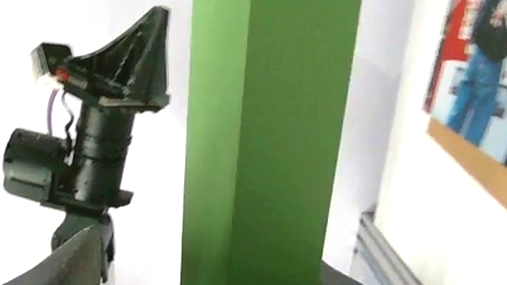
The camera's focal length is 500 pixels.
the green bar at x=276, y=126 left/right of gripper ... Right
